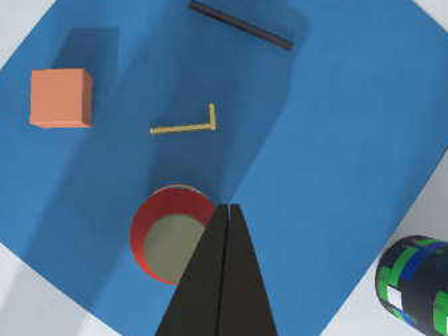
- which is nearer, the block at x=61, y=99 or the bottle at x=169, y=232
- Looks like the bottle.
- Estimate the camera's range to the spot at x=5, y=170.
- Somewhere near 32.1 cm.
- distance from the bottle at x=169, y=232 to the block at x=61, y=99?
- Roughly 13.5 cm.
